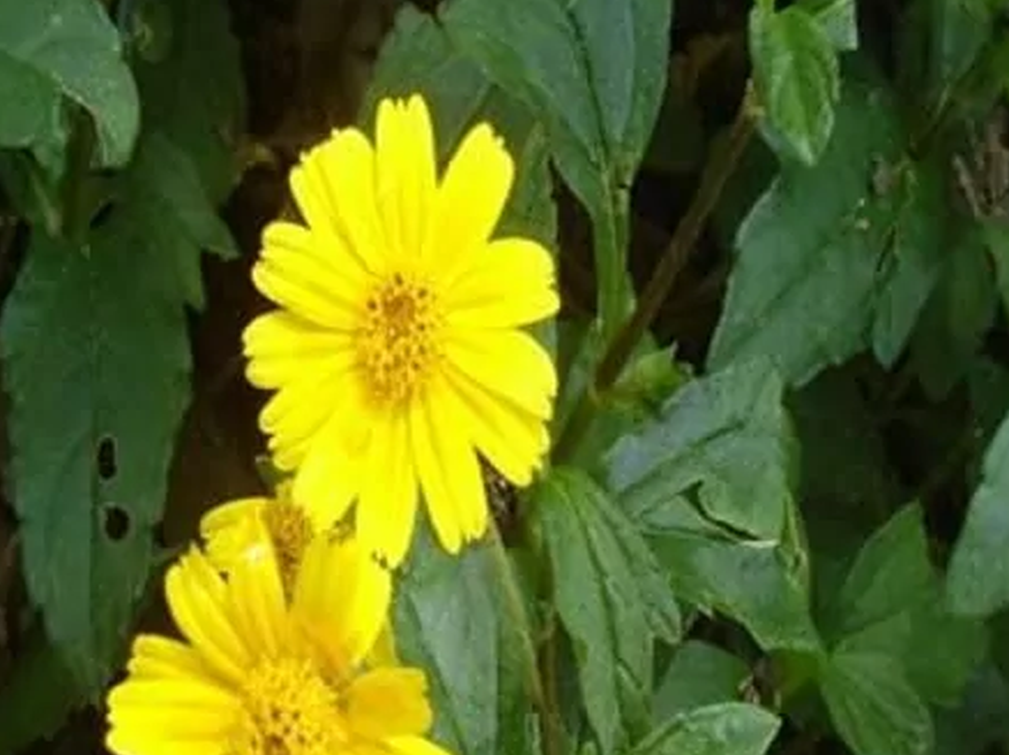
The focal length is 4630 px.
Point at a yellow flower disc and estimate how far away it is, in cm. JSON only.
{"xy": [401, 332], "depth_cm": 30.9}
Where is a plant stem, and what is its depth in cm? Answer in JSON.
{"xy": [662, 272], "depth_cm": 34.1}
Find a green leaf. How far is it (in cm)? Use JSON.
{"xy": [102, 401], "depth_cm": 37.8}
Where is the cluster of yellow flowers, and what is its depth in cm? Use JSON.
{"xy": [316, 631], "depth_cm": 31.5}
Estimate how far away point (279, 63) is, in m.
0.437
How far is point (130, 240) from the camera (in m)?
0.383
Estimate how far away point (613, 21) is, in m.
0.346
